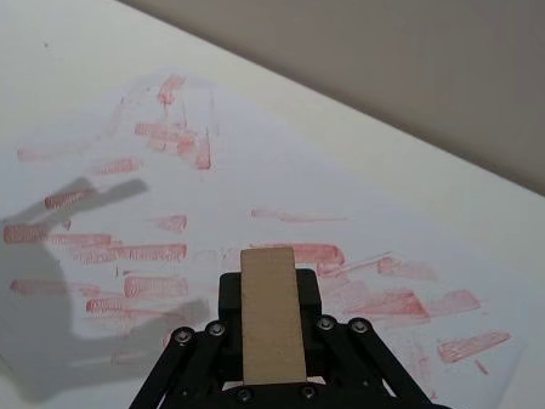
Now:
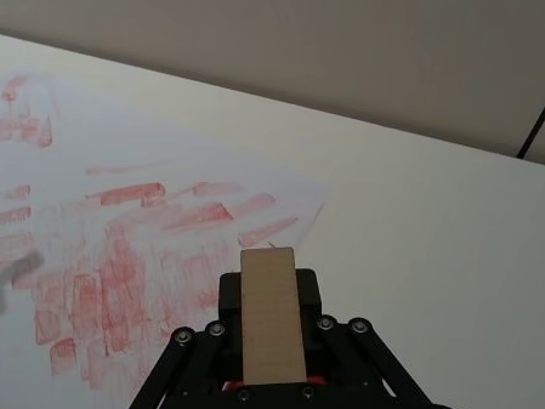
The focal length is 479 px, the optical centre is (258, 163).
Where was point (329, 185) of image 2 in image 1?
[544, 295]
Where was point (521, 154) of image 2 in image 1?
out of view
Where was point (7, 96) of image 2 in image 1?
[163, 98]
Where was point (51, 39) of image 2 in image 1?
[211, 38]
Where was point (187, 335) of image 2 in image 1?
on the gripper
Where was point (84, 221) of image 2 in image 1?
hidden
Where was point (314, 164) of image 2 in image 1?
[523, 262]
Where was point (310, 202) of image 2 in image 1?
[522, 314]
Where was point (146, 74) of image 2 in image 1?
[316, 101]
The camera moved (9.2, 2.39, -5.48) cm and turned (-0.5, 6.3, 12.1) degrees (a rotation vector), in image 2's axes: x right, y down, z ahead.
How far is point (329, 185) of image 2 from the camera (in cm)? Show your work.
Same point in image 1: (544, 295)
Lens distortion: small
Without the rotation = (544, 295) rotated by (0.5, -6.3, -12.1) degrees = (496, 229)
Disparity in x = 496 - 329 = 167 px
Pixels from centre = 496 - 258 = 238 px
Depth = (focal length × move right - pixels from centre × move ahead) / disparity = (479 × 9.2 - 238 × (-5.48)) / 167 = (4406.8 - (-1304.24)) / 167 = 5711.04 / 167 = 34.2 cm
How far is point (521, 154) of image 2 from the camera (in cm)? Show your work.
Same point in image 1: out of view, so can't triangulate
Estimated depth ≈ 38.0 cm
